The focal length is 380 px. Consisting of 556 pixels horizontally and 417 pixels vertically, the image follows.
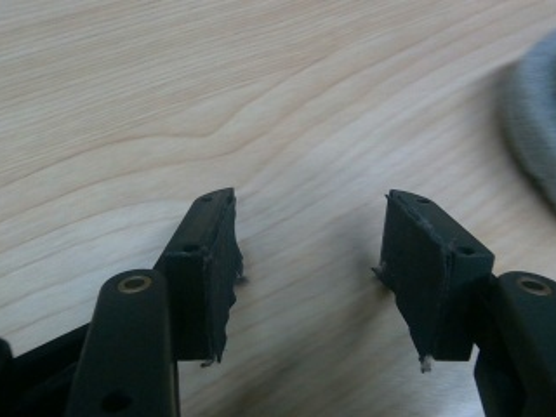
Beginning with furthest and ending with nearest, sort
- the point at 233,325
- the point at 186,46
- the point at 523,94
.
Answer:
the point at 186,46, the point at 523,94, the point at 233,325

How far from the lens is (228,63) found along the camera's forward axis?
0.151m

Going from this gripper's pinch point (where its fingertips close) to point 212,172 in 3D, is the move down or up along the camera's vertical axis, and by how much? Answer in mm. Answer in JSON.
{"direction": "up", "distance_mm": 20}

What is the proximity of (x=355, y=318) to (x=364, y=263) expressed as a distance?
17mm

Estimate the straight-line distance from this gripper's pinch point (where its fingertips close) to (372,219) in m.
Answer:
0.023

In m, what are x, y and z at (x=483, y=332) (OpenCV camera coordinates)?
(0.039, 0.023, 0.070)

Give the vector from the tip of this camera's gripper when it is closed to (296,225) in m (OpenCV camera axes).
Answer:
(-0.003, -0.002, 0.007)

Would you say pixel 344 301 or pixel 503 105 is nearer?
pixel 344 301

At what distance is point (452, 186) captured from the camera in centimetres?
12.7

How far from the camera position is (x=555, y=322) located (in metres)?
0.060

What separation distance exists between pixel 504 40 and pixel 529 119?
0.050 m

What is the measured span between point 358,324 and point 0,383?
8.4 cm

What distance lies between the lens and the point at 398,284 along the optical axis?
9.2 cm

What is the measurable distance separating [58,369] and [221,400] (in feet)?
0.158

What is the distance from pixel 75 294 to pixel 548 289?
4.57 inches

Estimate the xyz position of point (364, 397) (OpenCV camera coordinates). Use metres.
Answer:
(0.023, 0.050, 0.099)

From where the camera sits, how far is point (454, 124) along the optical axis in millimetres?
138

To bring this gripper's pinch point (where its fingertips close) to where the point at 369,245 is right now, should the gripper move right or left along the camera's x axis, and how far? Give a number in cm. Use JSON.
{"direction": "right", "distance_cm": 1.9}

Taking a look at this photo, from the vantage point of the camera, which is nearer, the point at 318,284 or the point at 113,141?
the point at 318,284

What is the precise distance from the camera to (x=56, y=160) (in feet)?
0.424

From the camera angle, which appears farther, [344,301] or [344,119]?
[344,119]

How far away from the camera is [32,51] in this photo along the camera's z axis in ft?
0.502

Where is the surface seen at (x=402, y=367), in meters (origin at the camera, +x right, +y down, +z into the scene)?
(0.034, 0.044, 0.103)

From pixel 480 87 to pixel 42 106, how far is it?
0.167 meters

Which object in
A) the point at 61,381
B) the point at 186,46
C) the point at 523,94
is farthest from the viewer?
the point at 186,46

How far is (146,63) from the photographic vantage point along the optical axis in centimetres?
15.0

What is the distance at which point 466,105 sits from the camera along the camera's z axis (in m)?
0.141
